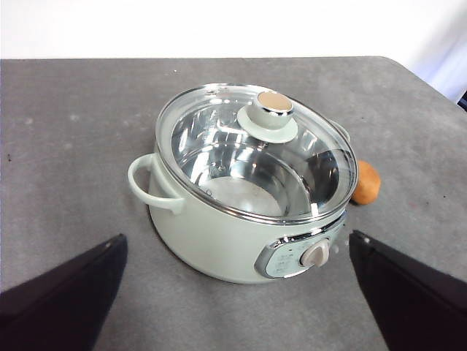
From the camera's view, a person staring at the orange-brown potato hears 'look at the lid'. Which way do they turn, left or right?
Left
Which direction, right or left, in the image should the orange-brown potato be carried to place it onto the lid?
Left
Suppose one were moved onto the camera's line of sight to the other, both keeping their distances. Which of the knob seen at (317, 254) or the orange-brown potato would be blocked?
The orange-brown potato
